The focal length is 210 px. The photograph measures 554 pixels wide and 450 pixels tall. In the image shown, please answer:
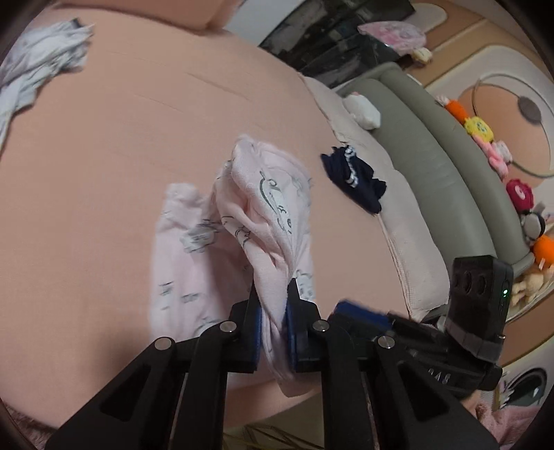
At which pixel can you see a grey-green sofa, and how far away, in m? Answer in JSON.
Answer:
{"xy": [433, 166], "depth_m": 0.812}

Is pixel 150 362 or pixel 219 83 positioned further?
pixel 219 83

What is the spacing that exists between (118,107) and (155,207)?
0.158m

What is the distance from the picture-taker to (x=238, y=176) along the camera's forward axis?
11.8cm

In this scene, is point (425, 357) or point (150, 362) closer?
point (150, 362)

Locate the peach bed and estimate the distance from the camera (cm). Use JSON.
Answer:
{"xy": [104, 156], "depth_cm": 15.2}

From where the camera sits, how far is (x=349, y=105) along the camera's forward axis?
1050 mm

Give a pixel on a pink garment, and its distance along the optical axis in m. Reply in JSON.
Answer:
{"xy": [194, 270], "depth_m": 0.163}

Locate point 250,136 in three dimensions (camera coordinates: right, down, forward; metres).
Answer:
(-0.036, -0.155, 0.332)

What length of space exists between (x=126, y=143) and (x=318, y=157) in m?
0.416

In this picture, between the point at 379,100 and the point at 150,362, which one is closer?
the point at 150,362

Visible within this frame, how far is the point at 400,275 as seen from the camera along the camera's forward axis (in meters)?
0.481

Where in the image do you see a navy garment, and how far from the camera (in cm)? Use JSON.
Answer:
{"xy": [353, 180], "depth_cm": 46.5}

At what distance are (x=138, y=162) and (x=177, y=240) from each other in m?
0.094

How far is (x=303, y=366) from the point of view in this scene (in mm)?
65

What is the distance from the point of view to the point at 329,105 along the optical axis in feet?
2.884

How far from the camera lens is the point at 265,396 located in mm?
151

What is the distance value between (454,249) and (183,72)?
1131mm

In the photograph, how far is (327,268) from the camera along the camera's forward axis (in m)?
0.296

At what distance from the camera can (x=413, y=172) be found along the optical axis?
86.8 cm

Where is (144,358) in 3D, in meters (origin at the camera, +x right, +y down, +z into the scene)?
(-0.044, 0.044, 0.054)
